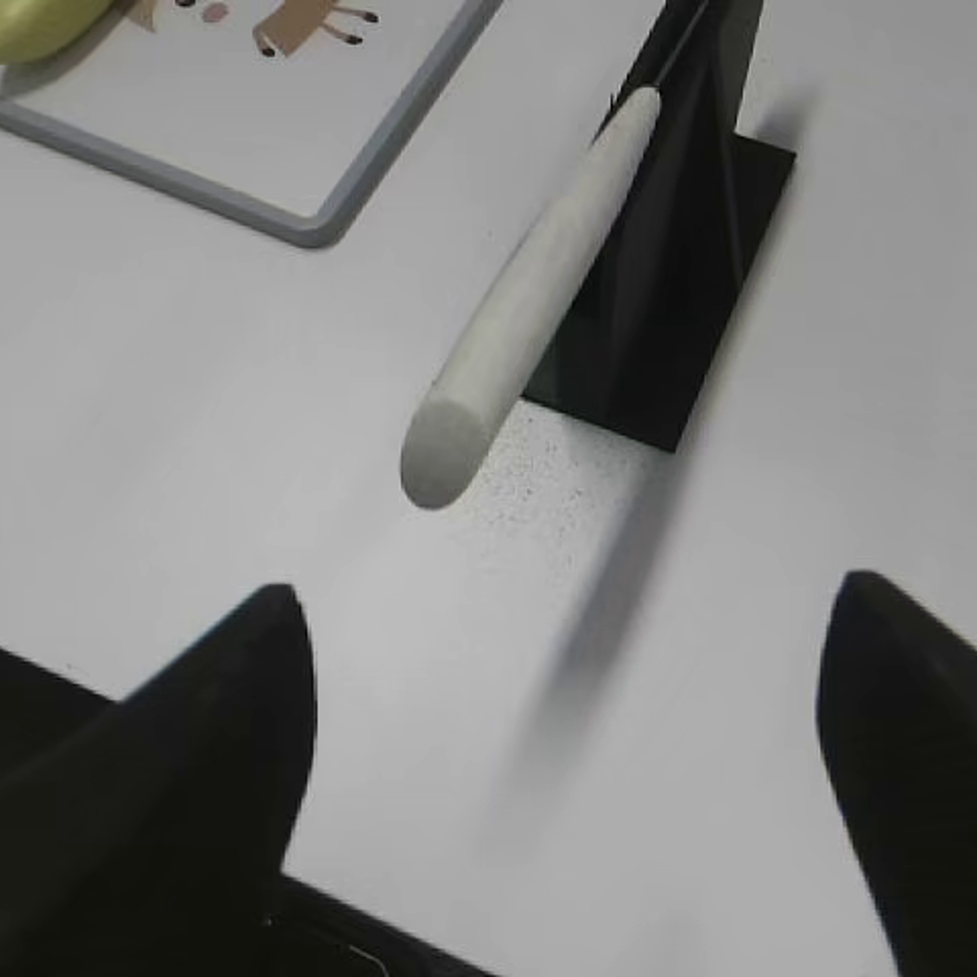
On the wrist cam picture, the banana is away from where the fingers aim, vertically, by 5.9cm up.
Relative to my fingers, the banana is on my left.
The approach-axis offset between the TCP and the banana is 36.4cm.
